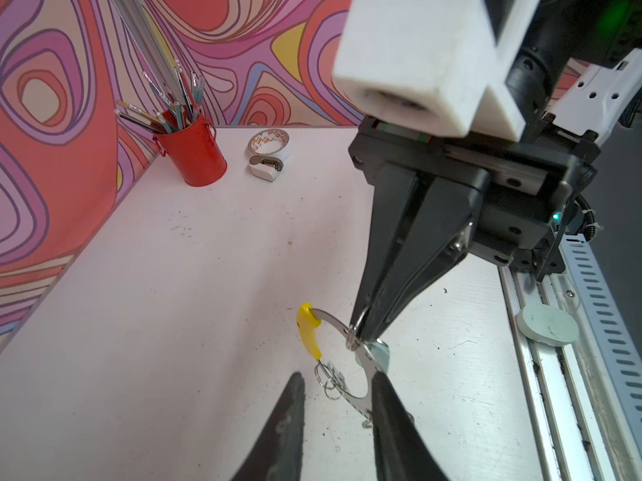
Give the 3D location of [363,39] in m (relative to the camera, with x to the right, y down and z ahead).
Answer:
(0.010, -0.045, 0.063)

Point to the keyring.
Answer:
(367,369)

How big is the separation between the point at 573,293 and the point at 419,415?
0.255 meters

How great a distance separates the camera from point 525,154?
0.105 m

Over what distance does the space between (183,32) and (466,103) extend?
76.4cm

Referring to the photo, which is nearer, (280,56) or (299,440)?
(299,440)

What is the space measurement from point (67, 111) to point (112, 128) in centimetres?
8.0

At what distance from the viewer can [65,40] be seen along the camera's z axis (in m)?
0.509

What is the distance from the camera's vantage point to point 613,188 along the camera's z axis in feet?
1.377

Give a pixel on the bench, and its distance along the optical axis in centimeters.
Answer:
(200, 292), 43.1 centimeters

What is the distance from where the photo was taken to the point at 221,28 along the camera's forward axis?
0.591 m

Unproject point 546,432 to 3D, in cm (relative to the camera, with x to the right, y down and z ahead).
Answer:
(23.6, 18.8, 26.9)

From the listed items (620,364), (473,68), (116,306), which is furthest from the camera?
(116,306)

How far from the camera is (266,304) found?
0.402 m

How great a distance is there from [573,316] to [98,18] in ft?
3.073

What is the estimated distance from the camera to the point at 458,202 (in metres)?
0.111

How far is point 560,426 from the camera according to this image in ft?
0.884

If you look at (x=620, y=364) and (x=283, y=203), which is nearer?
(x=620, y=364)

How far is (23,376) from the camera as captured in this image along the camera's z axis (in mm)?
400
